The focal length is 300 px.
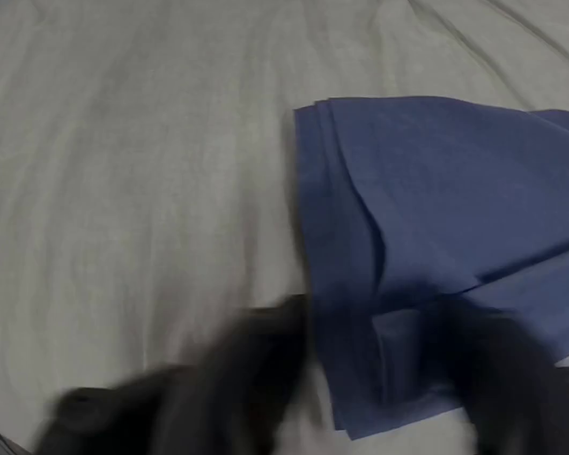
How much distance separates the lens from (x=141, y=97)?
18.5 centimetres

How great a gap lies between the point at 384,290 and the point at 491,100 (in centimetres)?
16.6

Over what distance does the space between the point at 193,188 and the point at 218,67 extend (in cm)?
9.7

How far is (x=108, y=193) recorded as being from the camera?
0.156m

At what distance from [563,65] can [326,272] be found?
0.342 m

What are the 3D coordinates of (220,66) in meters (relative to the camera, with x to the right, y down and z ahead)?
(-0.050, -0.107, 0.192)

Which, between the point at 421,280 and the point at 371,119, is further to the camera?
the point at 371,119

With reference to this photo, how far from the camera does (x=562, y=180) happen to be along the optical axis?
0.440 feet

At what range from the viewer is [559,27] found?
237 mm

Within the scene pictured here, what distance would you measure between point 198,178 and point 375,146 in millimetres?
94

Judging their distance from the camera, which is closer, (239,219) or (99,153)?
(239,219)

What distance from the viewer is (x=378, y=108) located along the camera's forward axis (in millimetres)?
160

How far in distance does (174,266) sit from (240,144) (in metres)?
0.072

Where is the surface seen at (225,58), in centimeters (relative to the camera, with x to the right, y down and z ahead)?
(-4.8, -11.6, 19.6)

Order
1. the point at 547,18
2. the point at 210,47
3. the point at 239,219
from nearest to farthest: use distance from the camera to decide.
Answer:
the point at 239,219
the point at 210,47
the point at 547,18

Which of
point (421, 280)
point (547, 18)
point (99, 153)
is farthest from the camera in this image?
point (547, 18)

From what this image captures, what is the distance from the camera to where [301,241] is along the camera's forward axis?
0.464ft

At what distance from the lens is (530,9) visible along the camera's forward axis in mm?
252

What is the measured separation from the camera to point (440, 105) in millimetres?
156

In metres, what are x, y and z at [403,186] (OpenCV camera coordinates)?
(0.058, -0.019, 0.142)

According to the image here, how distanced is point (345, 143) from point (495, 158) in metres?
0.091

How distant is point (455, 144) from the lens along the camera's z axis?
14.8 centimetres

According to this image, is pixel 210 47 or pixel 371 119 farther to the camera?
pixel 210 47
